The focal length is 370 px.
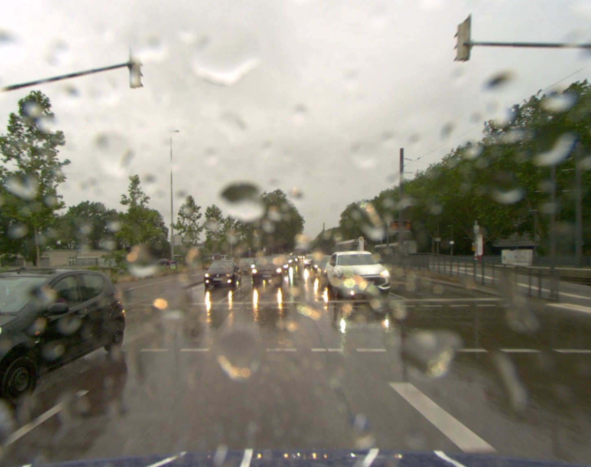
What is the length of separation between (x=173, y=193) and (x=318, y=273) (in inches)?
596

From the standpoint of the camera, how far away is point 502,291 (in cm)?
1441

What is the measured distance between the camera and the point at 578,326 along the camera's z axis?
901 cm

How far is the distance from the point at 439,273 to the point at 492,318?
495 cm

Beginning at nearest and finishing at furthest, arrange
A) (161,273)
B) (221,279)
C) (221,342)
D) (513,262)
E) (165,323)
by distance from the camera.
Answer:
(221,342) < (165,323) < (221,279) < (161,273) < (513,262)

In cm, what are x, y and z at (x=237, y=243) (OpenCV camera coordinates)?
(-1068, 189, 6386)

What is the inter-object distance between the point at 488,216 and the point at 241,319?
4824 cm

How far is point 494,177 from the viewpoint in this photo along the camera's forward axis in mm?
51178

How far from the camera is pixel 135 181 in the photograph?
26.1m

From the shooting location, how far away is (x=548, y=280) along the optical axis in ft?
38.2

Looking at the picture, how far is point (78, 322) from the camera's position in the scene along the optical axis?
183 inches

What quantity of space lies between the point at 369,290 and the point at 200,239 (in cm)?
2960

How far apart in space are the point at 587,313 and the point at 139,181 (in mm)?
25513

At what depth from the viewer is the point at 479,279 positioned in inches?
626

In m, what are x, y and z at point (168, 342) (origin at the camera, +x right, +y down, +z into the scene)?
(-2.62, 2.20, 7.05)

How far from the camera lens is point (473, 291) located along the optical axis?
15.0 metres

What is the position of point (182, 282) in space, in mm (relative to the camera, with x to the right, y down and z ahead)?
(-7141, 3012, 21929)

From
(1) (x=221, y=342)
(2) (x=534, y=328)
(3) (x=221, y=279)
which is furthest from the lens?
(3) (x=221, y=279)

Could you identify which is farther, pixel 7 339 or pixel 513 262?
pixel 513 262

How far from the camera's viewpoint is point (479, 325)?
631 inches

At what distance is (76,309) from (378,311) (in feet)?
26.5

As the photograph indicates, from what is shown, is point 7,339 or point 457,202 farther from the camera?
point 457,202

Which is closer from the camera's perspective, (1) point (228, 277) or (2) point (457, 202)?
(1) point (228, 277)
